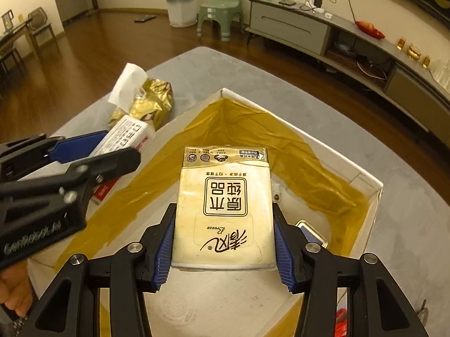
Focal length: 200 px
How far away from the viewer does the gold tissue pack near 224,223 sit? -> 9.9 cm
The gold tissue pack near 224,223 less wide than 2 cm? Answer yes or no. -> no
